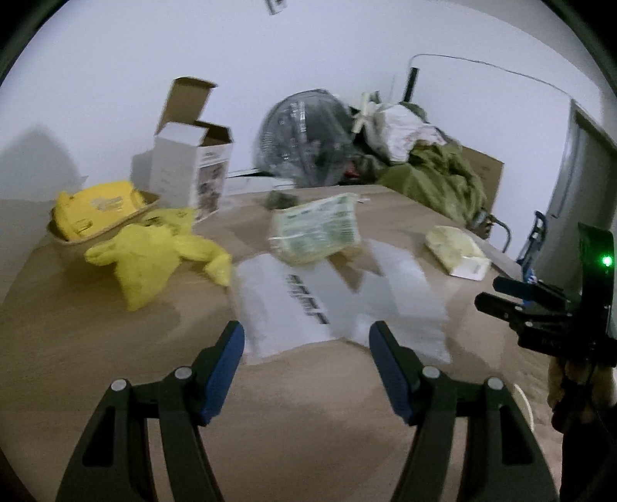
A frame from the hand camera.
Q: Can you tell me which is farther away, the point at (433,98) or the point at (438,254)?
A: The point at (433,98).
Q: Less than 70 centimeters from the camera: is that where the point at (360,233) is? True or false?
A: True.
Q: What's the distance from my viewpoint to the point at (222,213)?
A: 38.2 centimeters.
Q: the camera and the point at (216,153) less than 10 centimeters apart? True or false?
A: False.
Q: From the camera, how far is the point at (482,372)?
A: 19.5 centimeters.
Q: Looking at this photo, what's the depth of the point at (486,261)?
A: 34.9 centimeters.
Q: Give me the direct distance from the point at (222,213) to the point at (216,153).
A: 11.4 centimeters.
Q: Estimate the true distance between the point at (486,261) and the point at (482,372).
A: 24.3 centimeters.
